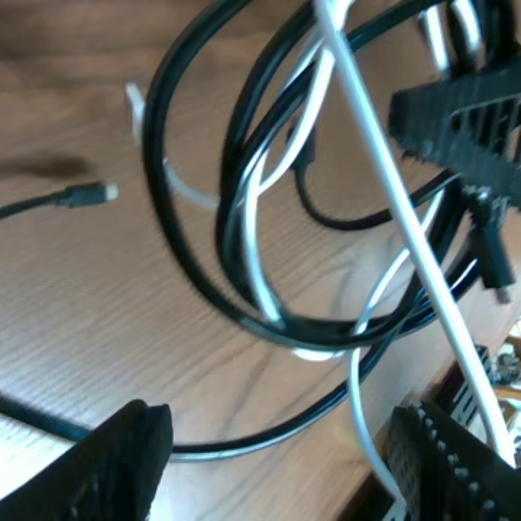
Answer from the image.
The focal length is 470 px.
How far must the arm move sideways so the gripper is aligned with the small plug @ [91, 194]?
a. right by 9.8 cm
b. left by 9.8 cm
b. left by 9.8 cm
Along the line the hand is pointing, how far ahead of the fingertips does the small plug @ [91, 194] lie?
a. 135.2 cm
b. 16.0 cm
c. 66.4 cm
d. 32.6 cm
b. 16.0 cm
